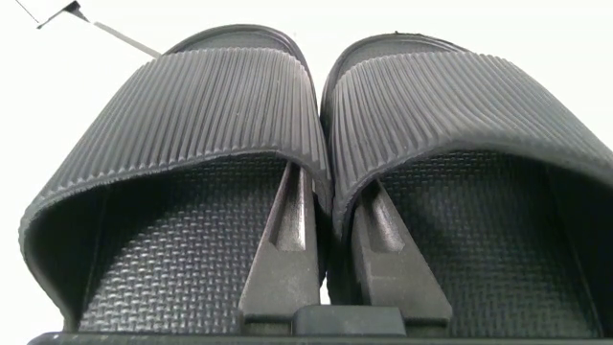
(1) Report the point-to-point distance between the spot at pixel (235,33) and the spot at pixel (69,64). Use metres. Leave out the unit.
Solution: 1.89
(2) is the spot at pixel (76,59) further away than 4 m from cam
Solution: no
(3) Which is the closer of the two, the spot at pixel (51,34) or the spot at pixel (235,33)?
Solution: spot at pixel (235,33)
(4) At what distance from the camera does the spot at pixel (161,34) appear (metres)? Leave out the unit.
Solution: 1.31
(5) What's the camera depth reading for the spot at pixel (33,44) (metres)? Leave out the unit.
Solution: 1.63
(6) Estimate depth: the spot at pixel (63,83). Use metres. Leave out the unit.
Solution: 1.52
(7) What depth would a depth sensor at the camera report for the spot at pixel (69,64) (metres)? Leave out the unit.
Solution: 1.58
